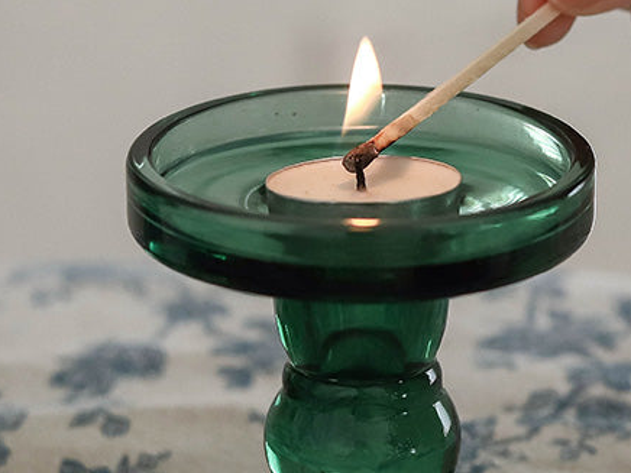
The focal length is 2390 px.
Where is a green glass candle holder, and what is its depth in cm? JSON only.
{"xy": [362, 376], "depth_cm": 47.2}
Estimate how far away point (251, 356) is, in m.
0.62
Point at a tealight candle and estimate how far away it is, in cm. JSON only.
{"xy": [378, 191], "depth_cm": 45.8}
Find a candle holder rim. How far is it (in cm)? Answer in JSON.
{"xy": [336, 222], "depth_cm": 42.3}
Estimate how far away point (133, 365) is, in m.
0.61
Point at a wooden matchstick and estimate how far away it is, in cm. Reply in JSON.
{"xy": [443, 94], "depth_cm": 47.2}
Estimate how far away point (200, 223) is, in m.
0.43
